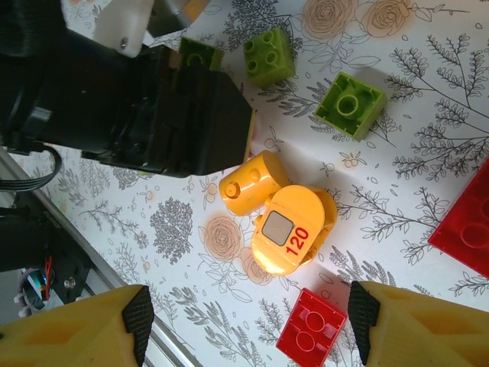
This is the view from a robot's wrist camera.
Operator: If a waterline drawn on the image rose steadily from its bottom edge, which of the orange cylinder at (x=251, y=180) or the red four-stud brick at (x=312, y=333) would it reach first?
[A] the red four-stud brick
[B] the orange cylinder
Robot: [A]
Operator: Should an alarm that triggers when the red four-stud brick at (x=312, y=333) is left of the gripper in the camera view stay silent?
[A] yes
[B] no
Robot: [A]
